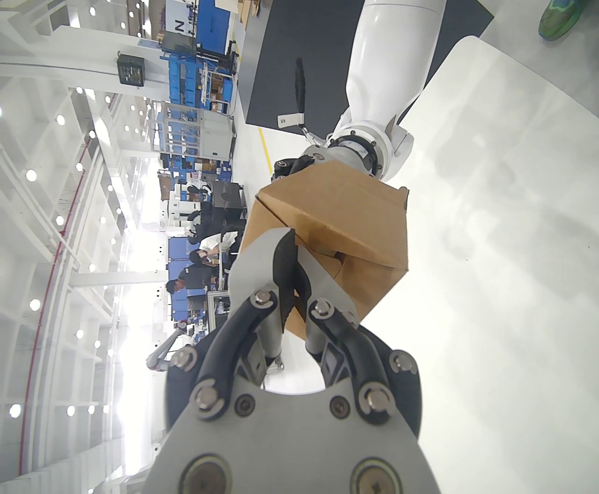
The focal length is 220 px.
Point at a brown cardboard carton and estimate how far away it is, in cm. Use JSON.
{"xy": [348, 218], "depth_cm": 12.5}
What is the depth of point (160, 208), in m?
6.602
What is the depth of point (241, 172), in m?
5.166
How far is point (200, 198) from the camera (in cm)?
475.3
